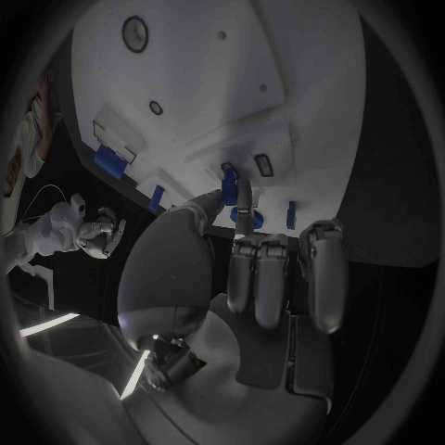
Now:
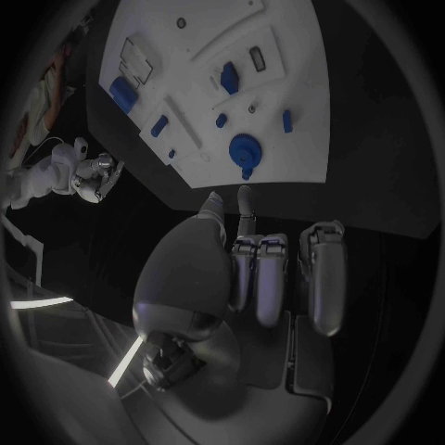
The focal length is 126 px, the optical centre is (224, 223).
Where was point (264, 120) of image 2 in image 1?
[267, 204]
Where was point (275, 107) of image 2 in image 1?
[280, 197]
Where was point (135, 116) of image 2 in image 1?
[129, 173]
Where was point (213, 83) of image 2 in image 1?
[210, 175]
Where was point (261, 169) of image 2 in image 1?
[263, 227]
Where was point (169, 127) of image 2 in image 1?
[167, 194]
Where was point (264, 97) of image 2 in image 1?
[269, 190]
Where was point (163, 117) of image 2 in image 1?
[159, 187]
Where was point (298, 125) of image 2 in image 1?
[303, 211]
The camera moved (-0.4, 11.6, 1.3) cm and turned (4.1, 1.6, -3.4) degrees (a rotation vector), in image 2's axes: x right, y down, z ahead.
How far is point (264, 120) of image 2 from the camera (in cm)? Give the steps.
Match in image 1: (267, 204)
Lens distortion: too large to triangulate
Depth ≈ 15.9 cm
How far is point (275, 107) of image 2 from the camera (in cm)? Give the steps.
Match in image 1: (280, 197)
Lens distortion: too large to triangulate
Depth ≈ 13.5 cm
